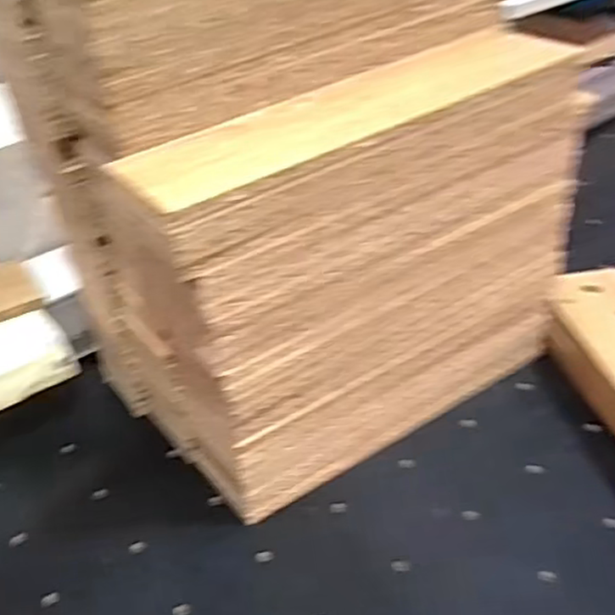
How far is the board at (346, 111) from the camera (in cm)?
49.0
